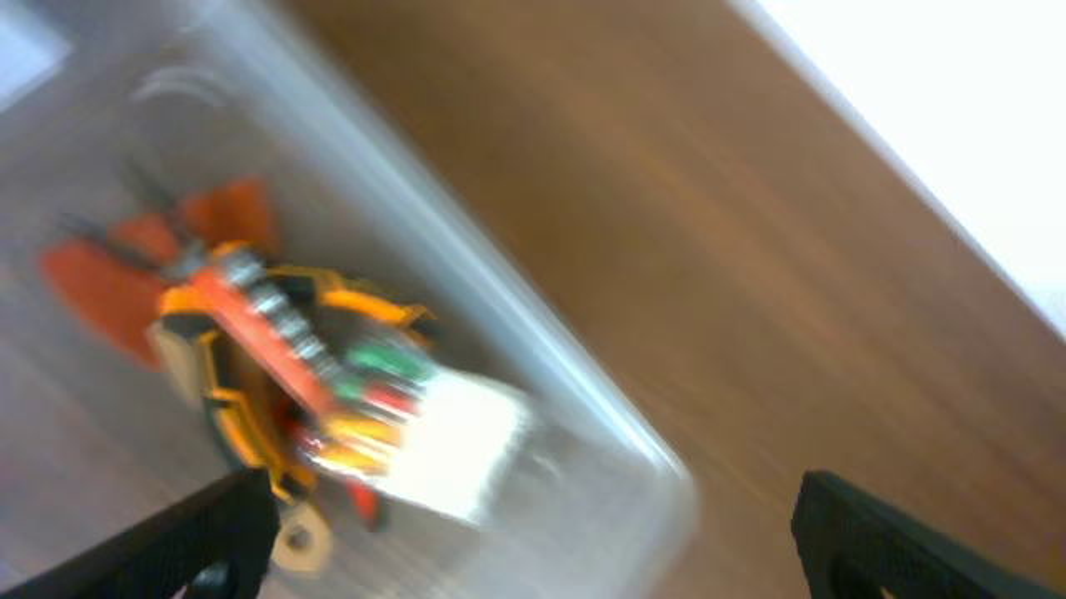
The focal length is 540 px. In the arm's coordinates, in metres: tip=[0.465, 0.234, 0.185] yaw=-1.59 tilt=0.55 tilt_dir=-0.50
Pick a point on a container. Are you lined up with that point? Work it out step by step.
Container: at (109, 451)
Going straight down, the gripper lands at: (438, 393)
Gap right in the image ≈ -0.145 m
Gap up in the image ≈ -0.029 m
Image right, in the arm's axes = (cos(yaw), sin(yaw)) = (cos(-1.59), sin(-1.59)) = (-0.019, -1.000)
Image up, in the arm's axes = (-sin(yaw), cos(yaw)) = (1.000, -0.019)
Move = gap right * image right + gap up * image up = -0.145 * (-0.019, -1.000) + (-0.029) * (1.000, -0.019) = (-0.026, 0.146) m
Target = tip + move = (0.465, 0.234) + (-0.026, 0.146) = (0.439, 0.380) m
Distance to move = sqrt((-0.026)^2 + 0.146^2) = 0.148 m
Lined up (within 0.02 m)? 0.148 >= 0.02, so no
